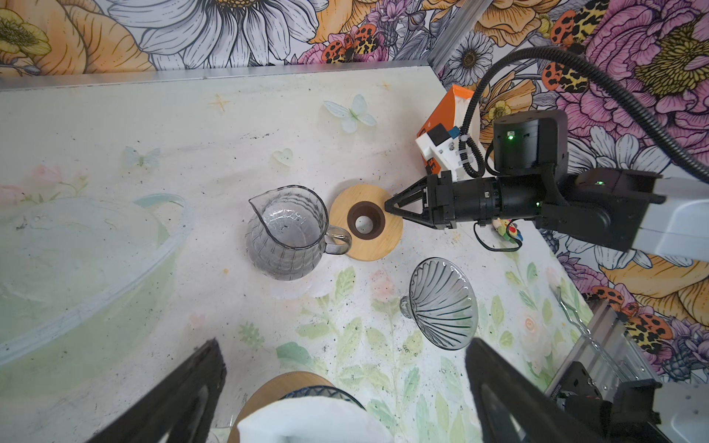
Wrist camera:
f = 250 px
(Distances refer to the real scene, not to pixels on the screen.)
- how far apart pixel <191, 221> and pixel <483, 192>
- 39.1 centimeters
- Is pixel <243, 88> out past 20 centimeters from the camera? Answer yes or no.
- yes
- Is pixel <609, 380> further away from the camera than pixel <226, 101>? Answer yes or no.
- yes
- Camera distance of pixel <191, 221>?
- 33.7 centimeters
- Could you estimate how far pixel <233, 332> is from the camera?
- 30.6 centimeters
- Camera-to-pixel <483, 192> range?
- 32.7 centimeters
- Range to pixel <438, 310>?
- 37.3 centimeters
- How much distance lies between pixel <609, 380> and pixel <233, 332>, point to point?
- 71.2 centimeters
